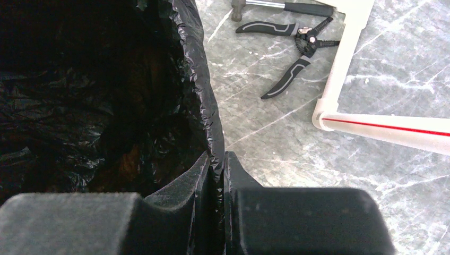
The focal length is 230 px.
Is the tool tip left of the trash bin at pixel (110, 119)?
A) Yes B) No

B) No

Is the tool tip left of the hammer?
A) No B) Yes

B) Yes

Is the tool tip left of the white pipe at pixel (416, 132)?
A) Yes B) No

A) Yes

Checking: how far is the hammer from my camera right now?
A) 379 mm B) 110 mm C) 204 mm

A) 379 mm

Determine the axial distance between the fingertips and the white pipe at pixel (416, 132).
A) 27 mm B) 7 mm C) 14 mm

A) 27 mm

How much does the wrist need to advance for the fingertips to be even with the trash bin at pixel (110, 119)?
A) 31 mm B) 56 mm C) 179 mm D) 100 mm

D) 100 mm

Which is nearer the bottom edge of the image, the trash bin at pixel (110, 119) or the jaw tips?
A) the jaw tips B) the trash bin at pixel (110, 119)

A) the jaw tips

